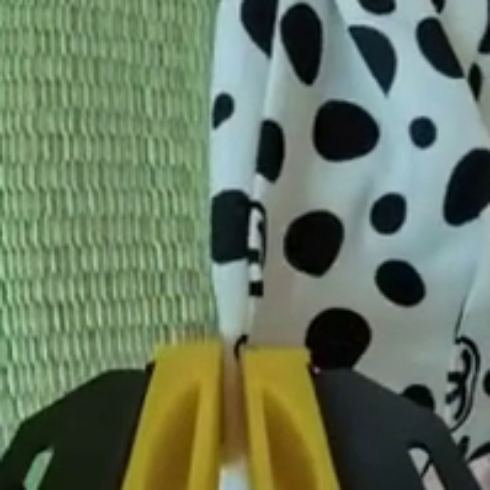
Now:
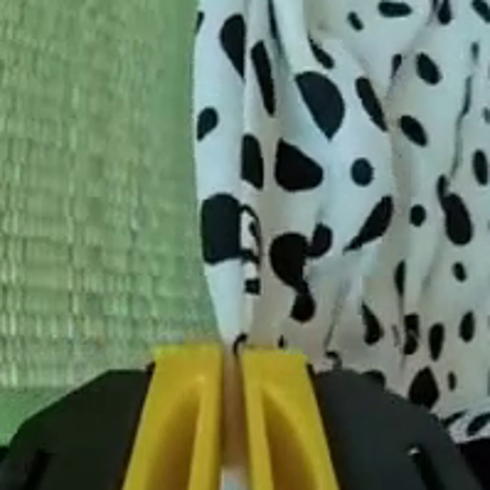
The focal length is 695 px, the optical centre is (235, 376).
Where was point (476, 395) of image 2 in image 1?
out of view
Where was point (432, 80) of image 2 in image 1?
out of view
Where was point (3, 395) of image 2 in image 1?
hidden
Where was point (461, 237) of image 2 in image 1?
out of view
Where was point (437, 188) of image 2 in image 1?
out of view
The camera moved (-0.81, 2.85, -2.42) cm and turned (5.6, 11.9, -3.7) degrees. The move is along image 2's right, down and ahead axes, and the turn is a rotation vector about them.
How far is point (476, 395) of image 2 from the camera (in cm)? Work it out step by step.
In image 1: out of view, so can't triangulate
Depth ≈ 38.3 cm
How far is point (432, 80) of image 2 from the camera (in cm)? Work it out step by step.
In image 1: out of view, so can't triangulate
Depth ≈ 34.8 cm
